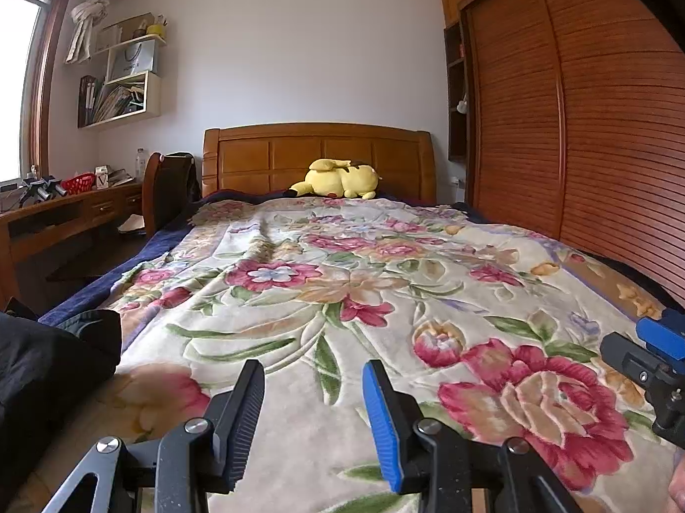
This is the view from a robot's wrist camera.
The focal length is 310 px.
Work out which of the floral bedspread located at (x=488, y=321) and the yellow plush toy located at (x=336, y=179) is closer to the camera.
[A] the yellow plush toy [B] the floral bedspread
B
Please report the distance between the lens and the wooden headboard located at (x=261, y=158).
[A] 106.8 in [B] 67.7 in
B
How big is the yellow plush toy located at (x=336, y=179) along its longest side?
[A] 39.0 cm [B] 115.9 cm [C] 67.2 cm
A
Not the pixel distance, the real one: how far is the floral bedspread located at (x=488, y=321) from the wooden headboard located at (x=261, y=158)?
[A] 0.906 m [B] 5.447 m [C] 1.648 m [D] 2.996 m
C
